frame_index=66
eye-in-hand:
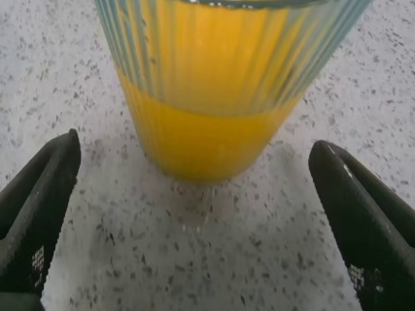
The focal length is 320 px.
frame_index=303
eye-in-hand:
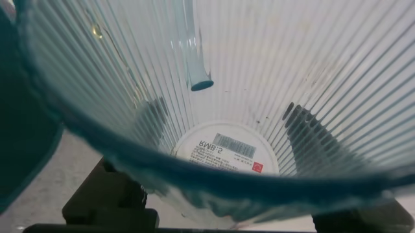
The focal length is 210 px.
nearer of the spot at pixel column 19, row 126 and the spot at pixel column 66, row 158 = spot at pixel column 19, row 126
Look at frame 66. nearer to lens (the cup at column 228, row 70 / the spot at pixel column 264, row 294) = cup at column 228, row 70
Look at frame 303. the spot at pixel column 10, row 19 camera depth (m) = 0.148
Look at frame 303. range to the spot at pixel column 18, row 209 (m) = 0.192
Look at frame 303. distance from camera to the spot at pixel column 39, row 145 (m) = 0.150
